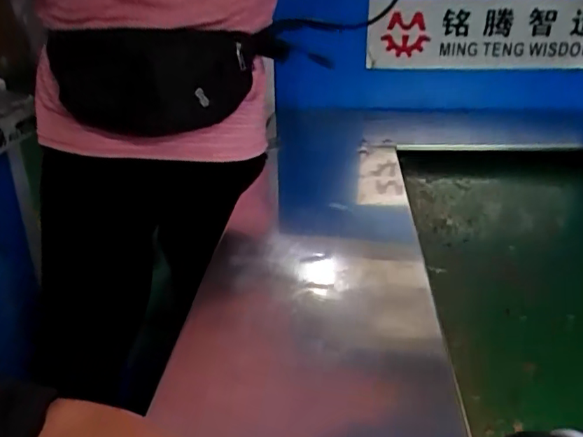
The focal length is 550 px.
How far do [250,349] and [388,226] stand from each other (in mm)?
394

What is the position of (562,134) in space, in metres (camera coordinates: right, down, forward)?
(0.583, -0.182, 1.176)

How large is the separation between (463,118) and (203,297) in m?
0.68

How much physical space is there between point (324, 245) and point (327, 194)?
16.8 cm

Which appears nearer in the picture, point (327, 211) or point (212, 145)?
point (212, 145)

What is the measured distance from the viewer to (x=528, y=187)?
1.00 meters

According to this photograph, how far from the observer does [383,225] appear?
1184mm

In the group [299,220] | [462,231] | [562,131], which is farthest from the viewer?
[299,220]

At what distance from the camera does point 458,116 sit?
3.911ft

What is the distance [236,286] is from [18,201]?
0.47m

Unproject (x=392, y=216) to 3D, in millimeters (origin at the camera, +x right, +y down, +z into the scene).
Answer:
(214, -5, 1151)

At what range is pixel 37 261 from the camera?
3.544 feet

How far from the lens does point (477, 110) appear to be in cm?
117.6

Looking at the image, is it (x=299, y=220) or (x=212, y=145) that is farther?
(x=299, y=220)

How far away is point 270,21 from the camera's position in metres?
0.81

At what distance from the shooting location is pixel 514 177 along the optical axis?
0.99m

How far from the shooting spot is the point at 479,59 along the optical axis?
1.10m

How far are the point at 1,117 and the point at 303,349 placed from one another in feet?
2.25

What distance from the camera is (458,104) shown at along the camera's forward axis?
45.30 inches

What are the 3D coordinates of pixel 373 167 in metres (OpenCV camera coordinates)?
(0.174, -0.108, 1.162)

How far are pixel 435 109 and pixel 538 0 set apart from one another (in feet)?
1.02

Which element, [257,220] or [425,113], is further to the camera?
[425,113]

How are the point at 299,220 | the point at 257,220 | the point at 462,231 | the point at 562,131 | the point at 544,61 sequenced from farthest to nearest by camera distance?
the point at 299,220 > the point at 562,131 > the point at 544,61 > the point at 257,220 > the point at 462,231
